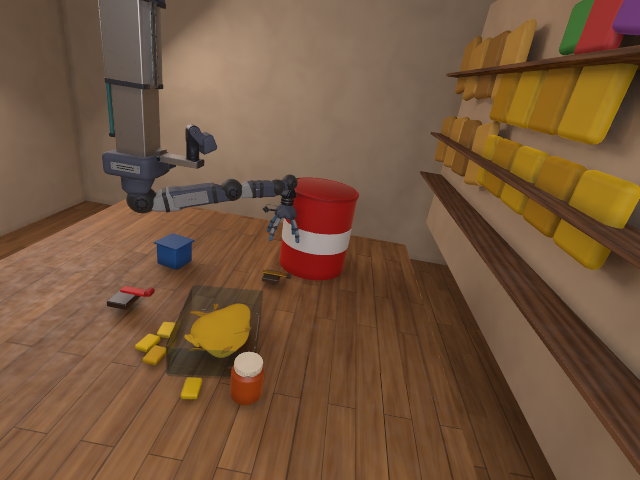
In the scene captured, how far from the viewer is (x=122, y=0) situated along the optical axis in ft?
3.41

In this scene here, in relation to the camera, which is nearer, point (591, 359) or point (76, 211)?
point (591, 359)

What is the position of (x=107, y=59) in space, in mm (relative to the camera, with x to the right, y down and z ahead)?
(-669, -568, 1108)

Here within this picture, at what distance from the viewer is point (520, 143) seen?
159.4cm

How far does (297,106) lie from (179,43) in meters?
1.25

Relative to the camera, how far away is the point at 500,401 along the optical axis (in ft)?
7.37

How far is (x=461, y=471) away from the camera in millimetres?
990

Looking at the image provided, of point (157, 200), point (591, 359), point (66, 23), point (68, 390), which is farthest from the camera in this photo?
point (66, 23)

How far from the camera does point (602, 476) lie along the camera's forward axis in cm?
87.8

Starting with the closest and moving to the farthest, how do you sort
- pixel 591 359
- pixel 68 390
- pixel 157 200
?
pixel 591 359 < pixel 68 390 < pixel 157 200

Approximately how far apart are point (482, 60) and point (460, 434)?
1.96 metres

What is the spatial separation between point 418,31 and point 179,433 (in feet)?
11.31

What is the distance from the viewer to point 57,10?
10.776ft

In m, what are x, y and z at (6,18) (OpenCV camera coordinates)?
(-2.526, -1.785, 2.836)

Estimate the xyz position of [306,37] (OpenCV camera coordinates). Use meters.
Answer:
(-0.124, -1.854, 3.222)

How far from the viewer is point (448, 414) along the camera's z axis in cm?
116.3

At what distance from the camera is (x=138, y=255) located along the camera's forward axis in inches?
69.72

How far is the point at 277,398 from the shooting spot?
1.12 meters

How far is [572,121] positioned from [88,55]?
162.82 inches

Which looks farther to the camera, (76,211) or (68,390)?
(76,211)

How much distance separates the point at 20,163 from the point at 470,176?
3.77 m

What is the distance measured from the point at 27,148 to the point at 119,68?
9.714ft
